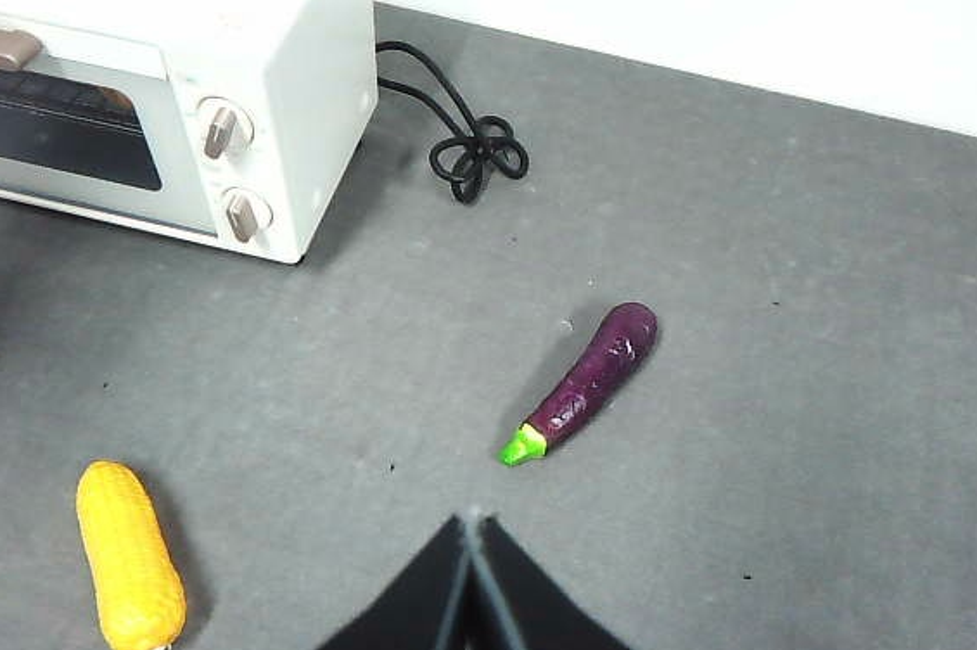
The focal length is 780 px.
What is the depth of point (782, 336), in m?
0.626
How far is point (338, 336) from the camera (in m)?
0.599
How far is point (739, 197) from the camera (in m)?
0.712
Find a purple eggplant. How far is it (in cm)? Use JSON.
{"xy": [590, 381], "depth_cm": 54.8}
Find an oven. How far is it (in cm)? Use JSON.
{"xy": [170, 40], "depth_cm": 45.6}
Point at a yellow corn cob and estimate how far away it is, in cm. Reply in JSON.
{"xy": [128, 559], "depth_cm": 45.4}
